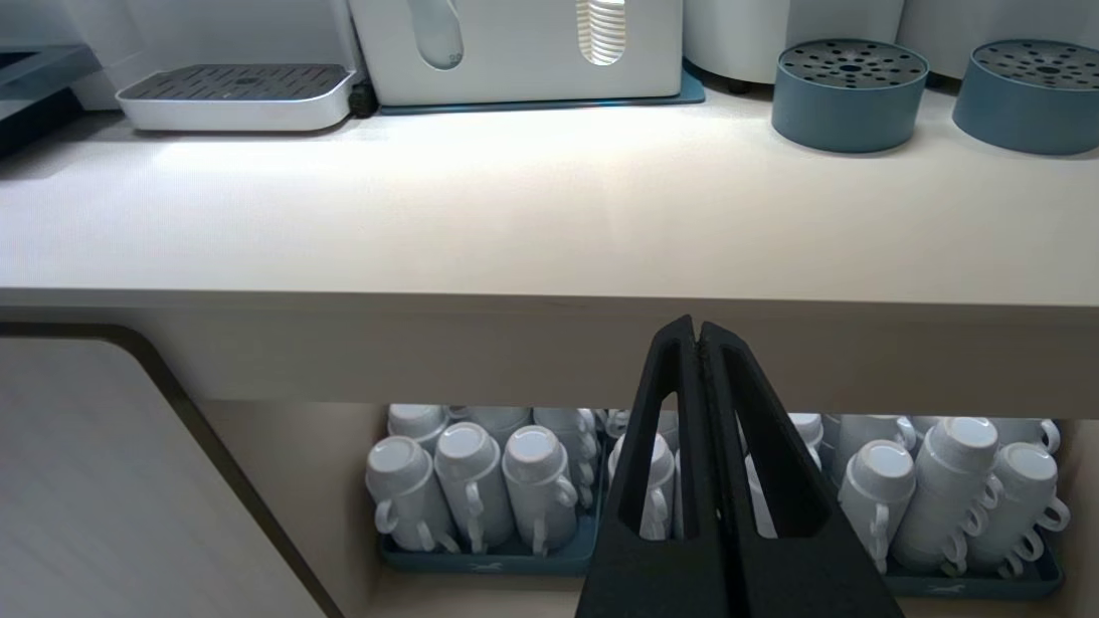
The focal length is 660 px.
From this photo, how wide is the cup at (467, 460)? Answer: 6.8 centimeters
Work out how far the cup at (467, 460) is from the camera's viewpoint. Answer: 72.5 centimeters
